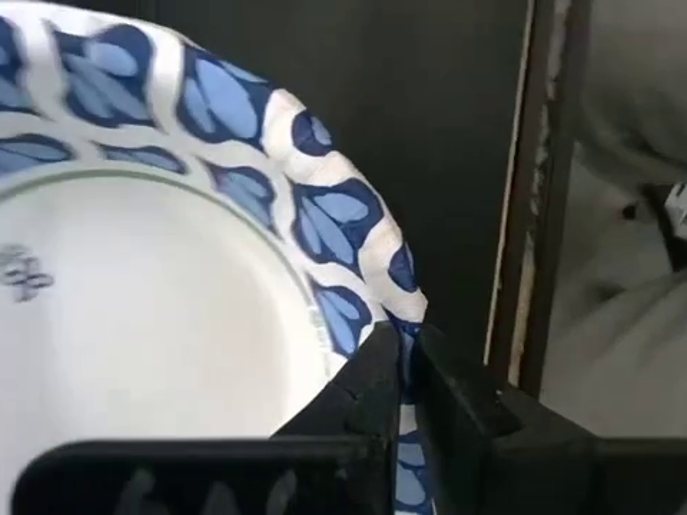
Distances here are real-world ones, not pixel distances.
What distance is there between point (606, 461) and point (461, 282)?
12.7cm

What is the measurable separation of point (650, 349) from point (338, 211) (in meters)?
0.49

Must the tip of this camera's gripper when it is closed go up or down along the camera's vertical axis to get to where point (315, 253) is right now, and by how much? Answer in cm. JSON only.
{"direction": "up", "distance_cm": 2.1}

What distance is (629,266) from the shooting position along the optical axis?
0.51 m

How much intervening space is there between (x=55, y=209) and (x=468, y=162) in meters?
0.13

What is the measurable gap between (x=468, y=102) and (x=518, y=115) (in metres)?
0.02

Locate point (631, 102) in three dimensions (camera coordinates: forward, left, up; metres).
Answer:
(0.456, -0.293, 0.158)

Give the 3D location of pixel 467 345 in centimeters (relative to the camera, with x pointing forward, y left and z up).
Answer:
(16.1, -4.4, -3.1)

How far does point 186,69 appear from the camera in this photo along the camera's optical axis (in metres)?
0.10

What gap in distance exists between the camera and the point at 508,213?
15.7 cm

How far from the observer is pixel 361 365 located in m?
0.08

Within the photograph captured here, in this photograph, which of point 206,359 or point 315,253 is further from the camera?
point 206,359

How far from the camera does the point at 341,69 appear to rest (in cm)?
14.8

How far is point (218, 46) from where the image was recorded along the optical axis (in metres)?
0.14

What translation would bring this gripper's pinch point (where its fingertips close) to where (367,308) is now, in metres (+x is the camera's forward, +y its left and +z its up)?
(0.009, 0.009, 0.007)

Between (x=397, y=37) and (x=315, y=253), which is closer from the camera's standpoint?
(x=315, y=253)

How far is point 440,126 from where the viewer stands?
0.501ft

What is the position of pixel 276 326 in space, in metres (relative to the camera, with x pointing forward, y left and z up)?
(0.145, 0.021, -0.022)

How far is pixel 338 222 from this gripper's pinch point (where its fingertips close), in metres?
0.03

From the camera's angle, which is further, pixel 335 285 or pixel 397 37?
pixel 397 37

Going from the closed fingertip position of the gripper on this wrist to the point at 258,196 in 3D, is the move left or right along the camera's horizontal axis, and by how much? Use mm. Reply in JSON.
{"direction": "left", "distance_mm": 38}

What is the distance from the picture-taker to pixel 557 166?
0.16 meters

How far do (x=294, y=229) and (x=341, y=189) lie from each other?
0.03m

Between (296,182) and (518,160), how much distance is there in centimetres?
8.5

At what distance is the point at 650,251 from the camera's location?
19.76 inches
